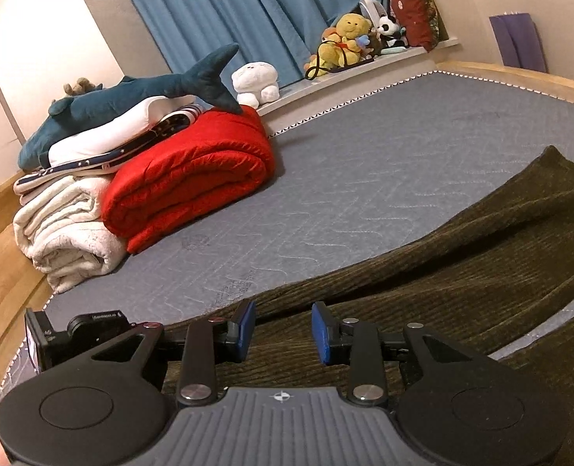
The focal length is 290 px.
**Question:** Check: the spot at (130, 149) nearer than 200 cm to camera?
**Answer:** Yes.

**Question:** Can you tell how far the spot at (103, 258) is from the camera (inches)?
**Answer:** The depth is 34.5 in.

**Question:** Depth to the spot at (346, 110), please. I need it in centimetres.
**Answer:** 114.6 cm or so.

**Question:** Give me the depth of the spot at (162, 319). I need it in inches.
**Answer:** Roughly 21.0 in from the viewpoint.

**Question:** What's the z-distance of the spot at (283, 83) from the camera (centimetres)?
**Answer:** The depth is 174.0 cm.

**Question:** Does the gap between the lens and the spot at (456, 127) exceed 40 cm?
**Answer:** Yes.

